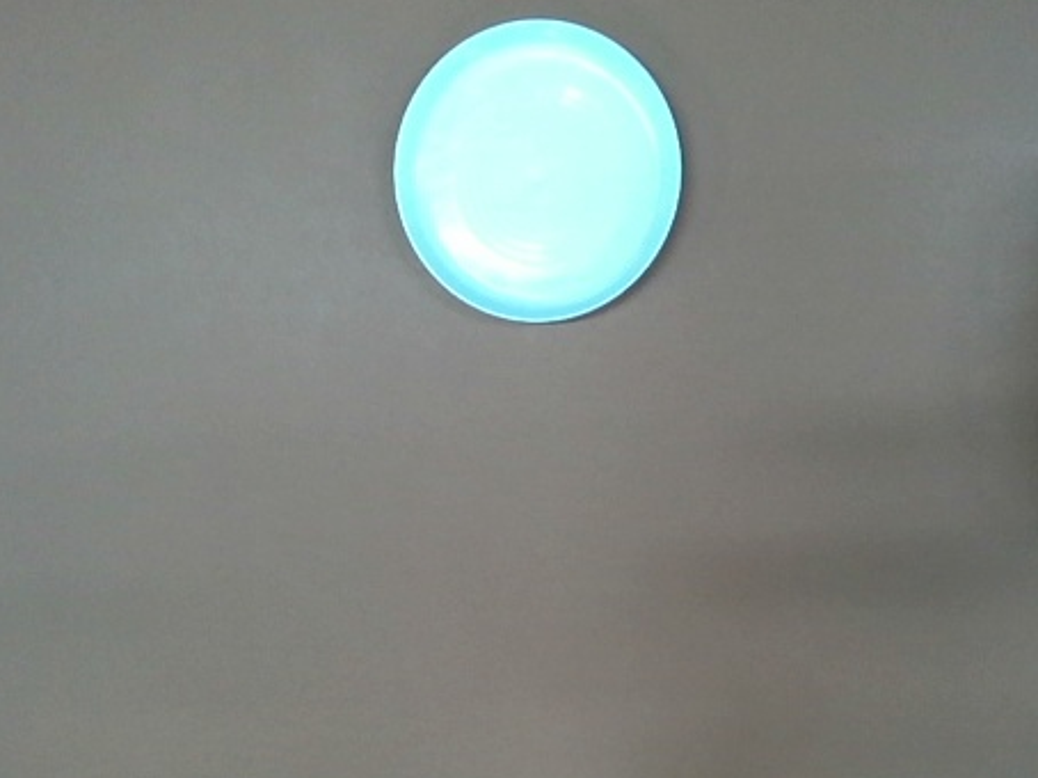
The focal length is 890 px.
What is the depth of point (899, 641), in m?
0.630
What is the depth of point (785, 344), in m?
0.594
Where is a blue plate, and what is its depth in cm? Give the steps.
Position in the image: (538, 163)
Endpoints: (537, 21), (537, 321)
Span in pixels = 321 − 21 = 300 px
True span ≈ 18.5 cm
Depth = focal length × true span ÷ span in pixels = 890 × 18.5 ÷ 300 = 54.9 cm
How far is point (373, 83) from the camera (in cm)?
57.9
